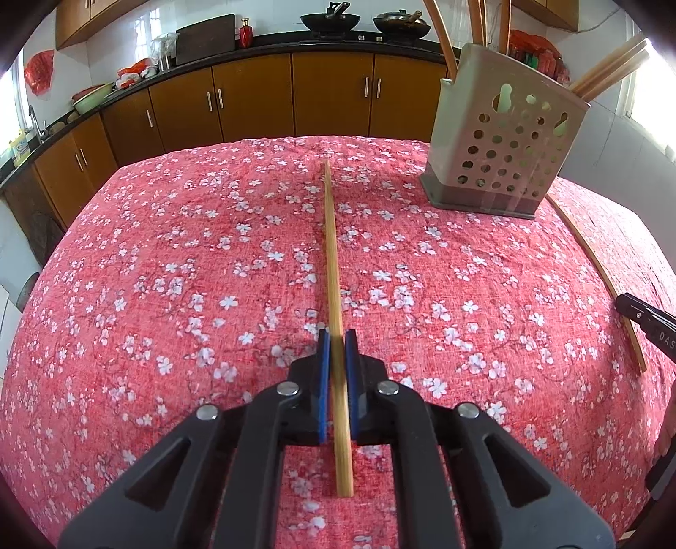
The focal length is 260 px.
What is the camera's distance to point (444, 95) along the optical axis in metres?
0.16

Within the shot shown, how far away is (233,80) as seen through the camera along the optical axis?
0.89 m

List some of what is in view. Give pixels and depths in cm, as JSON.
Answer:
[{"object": "wooden chopstick", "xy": [333, 262], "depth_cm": 15.8}, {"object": "table", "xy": [168, 275], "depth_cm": 15.6}, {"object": "grey perforated utensil holder", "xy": [507, 148], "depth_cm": 15.7}]

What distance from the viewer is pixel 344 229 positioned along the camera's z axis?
18.7 centimetres

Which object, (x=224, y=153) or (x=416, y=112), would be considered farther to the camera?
(x=416, y=112)

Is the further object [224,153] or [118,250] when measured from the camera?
[224,153]

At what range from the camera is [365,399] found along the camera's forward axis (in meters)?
0.08

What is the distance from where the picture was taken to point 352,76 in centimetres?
95.4

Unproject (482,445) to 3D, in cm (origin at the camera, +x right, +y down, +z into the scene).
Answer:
(3.8, 4.5, 5.0)

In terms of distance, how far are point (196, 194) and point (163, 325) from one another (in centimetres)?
14.2

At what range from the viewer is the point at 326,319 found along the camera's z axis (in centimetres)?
14.0

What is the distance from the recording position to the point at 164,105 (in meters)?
0.90

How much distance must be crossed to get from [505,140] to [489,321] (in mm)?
140

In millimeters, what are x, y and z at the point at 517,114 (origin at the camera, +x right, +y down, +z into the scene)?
(135, -121, 131)

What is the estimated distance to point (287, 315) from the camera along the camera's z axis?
141mm

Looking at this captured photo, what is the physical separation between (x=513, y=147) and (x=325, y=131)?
1.22 meters

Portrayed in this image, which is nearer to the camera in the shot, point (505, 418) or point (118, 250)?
point (505, 418)

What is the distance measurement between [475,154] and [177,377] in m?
0.25
